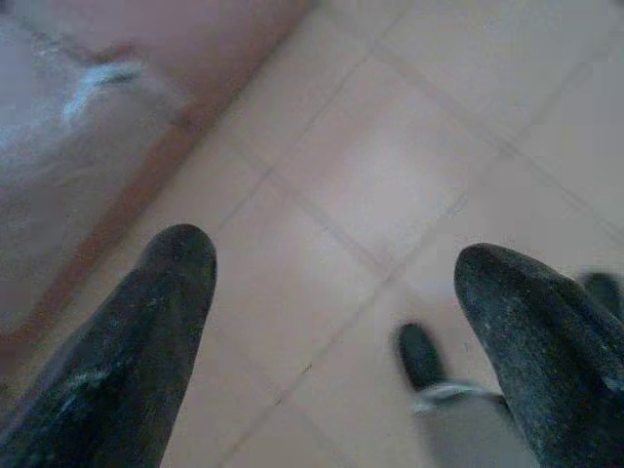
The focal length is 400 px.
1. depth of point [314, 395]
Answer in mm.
around 705 mm
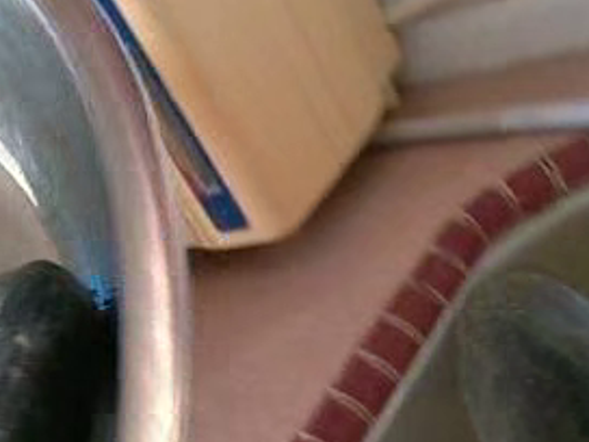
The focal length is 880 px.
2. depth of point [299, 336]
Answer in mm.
around 326 mm
